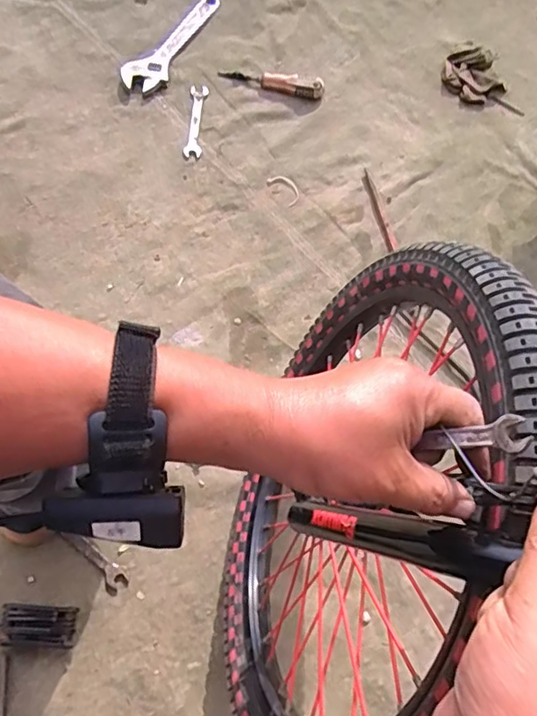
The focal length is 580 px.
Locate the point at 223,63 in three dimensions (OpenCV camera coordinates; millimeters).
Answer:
(-79, -513, 1003)

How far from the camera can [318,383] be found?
0.299 meters

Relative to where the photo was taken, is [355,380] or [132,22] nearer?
[355,380]

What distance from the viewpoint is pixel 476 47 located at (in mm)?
1045

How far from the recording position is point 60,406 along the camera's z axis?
0.258 metres

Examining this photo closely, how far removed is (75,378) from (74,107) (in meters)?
0.838

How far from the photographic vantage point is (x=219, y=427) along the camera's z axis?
0.276m

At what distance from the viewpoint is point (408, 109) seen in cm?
102.6

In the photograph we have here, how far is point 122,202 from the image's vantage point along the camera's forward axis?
90.5 cm

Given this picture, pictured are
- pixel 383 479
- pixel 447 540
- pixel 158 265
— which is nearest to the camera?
pixel 383 479

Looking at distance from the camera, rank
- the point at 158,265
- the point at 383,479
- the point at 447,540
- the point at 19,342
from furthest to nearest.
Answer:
the point at 158,265
the point at 447,540
the point at 383,479
the point at 19,342

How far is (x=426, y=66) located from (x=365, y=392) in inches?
38.10

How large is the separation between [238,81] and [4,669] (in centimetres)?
93.3

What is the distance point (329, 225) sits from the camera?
93.4 centimetres

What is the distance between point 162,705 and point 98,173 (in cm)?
75.6

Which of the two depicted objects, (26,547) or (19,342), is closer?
(19,342)

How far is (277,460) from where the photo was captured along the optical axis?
287 mm

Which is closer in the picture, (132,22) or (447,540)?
(447,540)

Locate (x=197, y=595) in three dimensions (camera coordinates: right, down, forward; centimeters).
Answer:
(-8.9, 30.0, 72.6)

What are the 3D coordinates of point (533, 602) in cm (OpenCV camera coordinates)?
(9.5, 8.7, 20.6)

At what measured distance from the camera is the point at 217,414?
0.904 ft

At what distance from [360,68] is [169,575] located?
2.958ft

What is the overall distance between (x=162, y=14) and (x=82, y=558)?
911 millimetres
